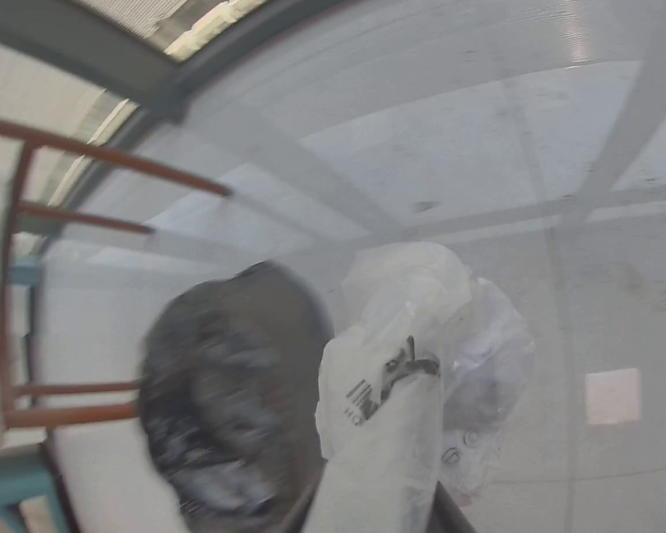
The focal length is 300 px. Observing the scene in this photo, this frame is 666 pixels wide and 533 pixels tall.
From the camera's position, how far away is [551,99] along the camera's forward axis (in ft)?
0.969

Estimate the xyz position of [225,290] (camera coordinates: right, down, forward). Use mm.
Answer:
(-92, 19, 254)

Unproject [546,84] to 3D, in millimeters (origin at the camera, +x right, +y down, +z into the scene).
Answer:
(268, -247, 299)

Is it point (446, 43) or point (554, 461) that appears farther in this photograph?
point (446, 43)

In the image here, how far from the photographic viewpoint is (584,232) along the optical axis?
268mm

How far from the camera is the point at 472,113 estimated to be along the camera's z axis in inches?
13.85

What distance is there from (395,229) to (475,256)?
0.112m

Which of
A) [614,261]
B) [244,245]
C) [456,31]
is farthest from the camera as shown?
[244,245]

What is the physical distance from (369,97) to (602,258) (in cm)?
39.9

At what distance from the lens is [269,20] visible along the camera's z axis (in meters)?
0.519

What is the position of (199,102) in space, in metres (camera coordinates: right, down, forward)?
(-0.350, -0.421, 0.704)

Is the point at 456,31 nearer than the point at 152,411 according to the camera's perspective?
No

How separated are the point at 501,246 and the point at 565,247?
3.04 inches

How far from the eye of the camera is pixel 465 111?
35.7cm

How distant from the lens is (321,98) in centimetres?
48.8

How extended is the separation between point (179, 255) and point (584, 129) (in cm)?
78.5

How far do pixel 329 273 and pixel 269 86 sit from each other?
0.410 meters

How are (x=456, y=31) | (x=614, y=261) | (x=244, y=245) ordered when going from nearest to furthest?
(x=614, y=261) < (x=456, y=31) < (x=244, y=245)

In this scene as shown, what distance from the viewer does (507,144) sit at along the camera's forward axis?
1.065 feet

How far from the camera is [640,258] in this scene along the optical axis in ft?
0.750

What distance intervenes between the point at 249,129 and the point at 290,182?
0.594 feet

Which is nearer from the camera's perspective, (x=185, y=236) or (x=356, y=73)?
(x=356, y=73)

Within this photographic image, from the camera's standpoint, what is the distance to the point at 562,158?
0.939 ft
